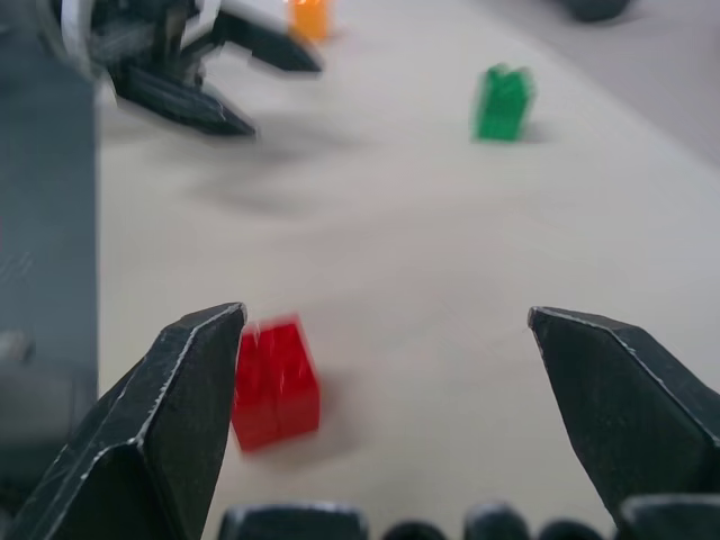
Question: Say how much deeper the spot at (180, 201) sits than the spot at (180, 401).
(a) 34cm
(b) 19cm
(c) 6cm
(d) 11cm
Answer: b

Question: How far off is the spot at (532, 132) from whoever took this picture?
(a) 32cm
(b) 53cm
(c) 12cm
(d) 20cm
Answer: a

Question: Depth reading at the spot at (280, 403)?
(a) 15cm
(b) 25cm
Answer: a

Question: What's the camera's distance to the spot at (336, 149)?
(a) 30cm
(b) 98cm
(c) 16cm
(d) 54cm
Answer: a

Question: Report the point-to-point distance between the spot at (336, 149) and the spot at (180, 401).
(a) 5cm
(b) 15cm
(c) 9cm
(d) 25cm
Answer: d

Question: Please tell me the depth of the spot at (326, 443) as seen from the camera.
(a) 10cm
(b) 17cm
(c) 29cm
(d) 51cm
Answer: b

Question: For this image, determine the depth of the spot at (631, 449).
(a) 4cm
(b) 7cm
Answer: b

